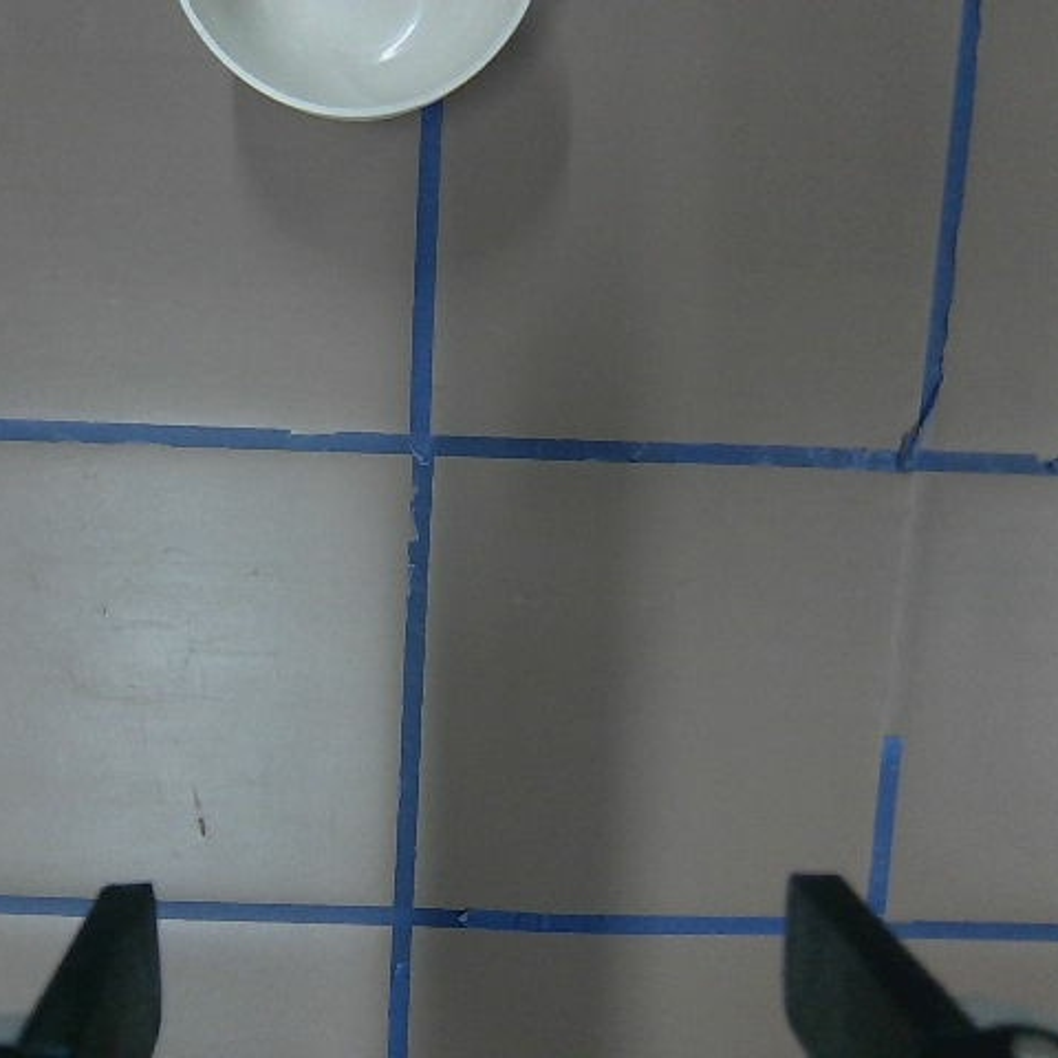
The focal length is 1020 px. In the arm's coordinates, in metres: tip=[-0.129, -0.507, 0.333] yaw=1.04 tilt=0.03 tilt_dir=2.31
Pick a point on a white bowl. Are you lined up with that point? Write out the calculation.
White bowl: pixel (358, 60)
Going straight down, the gripper lands at: (409, 595)
Gap right in the image ≈ -0.018 m
Gap up in the image ≈ 0.244 m
Image right, in the arm's axes = (cos(yaw), sin(yaw)) = (cos(1.04), sin(1.04)) = (0.506, 0.862)
Image up, in the arm's axes = (-sin(yaw), cos(yaw)) = (-0.862, 0.506)
Move = gap right · image right + gap up · image up = -0.018 · (0.506, 0.862) + 0.244 · (-0.862, 0.506) = (-0.219, 0.108) m
Goal = tip + move = (-0.129, -0.507) + (-0.219, 0.108) = (-0.348, -0.399) m
Distance to move = √((-0.219)² + 0.108²) = 0.244 m
Lined up (within 0.02 m)? 0.244 ≥ 0.02, so no
